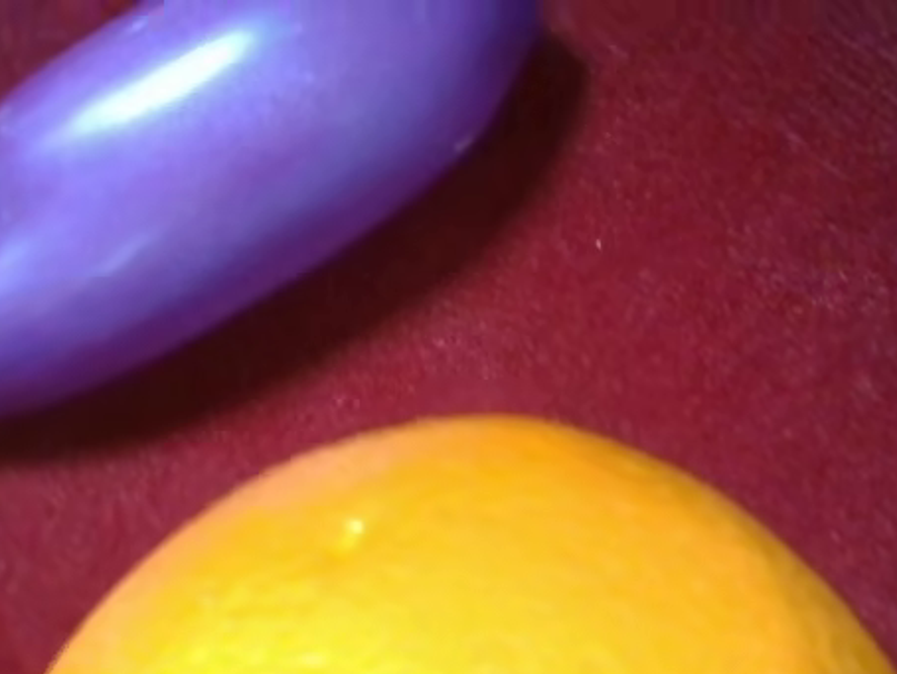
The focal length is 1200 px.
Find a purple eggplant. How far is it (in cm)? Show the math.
Pixel: (163, 198)
Opposite edges: (59, 55), (218, 321)
Size in pixels = √((218 - 59)² + (321 - 55)²) = 310 px
Physical size ≈ 4.8 cm
Depth = focal length · physical size / size in pixels = 1200 · 4.8 / 310 = 18.6 cm
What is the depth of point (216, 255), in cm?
19.1
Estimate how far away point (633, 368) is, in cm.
21.9
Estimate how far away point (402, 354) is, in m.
0.225
